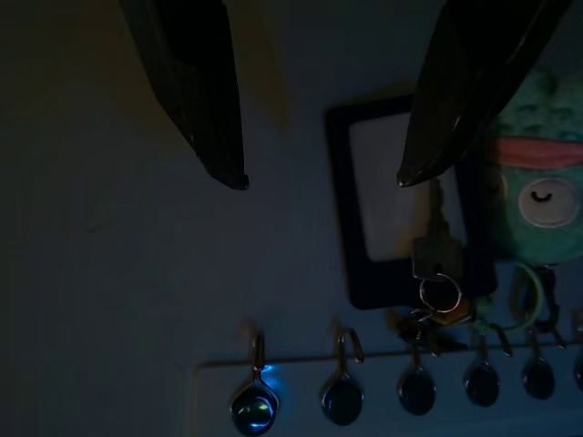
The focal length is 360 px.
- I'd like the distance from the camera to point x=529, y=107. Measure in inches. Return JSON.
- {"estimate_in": 7.3}
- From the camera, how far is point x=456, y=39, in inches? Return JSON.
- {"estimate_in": 3.0}
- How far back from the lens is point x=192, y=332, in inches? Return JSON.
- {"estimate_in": 6.5}
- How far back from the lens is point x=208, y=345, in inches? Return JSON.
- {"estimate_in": 6.6}
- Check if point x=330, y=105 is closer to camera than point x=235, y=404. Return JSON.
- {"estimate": false}
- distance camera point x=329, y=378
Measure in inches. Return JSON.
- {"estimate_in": 7.2}
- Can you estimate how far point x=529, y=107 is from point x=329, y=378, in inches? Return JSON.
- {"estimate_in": 6.7}
